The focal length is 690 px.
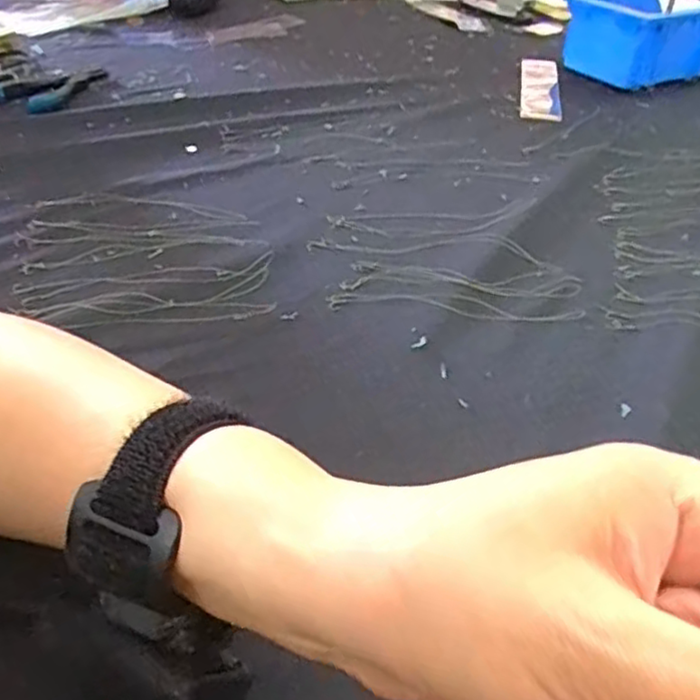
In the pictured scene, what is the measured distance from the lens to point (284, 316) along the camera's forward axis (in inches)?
16.37

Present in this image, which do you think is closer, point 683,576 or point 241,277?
point 683,576

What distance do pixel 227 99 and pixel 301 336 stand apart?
0.375 m

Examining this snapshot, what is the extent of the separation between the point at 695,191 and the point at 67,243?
49.0 cm

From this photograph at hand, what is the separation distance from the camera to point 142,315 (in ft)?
1.336

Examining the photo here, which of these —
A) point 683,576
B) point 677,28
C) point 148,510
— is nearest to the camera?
point 683,576

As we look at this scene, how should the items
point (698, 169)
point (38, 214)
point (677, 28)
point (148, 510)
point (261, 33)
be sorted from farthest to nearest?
point (261, 33)
point (677, 28)
point (698, 169)
point (38, 214)
point (148, 510)

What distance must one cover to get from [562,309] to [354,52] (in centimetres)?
51.4

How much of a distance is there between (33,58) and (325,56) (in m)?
0.324

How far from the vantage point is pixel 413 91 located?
2.392 feet

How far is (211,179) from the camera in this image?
1.836 ft

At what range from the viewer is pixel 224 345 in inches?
15.42

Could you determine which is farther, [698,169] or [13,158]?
[698,169]

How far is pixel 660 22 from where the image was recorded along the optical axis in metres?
0.708

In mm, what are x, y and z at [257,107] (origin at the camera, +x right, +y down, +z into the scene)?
(-89, -233, 661)

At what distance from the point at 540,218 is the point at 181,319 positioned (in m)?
0.278

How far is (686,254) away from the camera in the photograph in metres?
0.488

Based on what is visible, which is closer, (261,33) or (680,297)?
(680,297)

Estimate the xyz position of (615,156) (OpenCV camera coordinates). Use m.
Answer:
(0.238, -0.174, 0.618)

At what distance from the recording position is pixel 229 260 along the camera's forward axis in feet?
1.497

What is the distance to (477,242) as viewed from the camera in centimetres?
49.0

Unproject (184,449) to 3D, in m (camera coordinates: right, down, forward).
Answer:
(-0.047, 0.028, 0.195)

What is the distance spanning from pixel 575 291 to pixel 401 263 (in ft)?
0.381
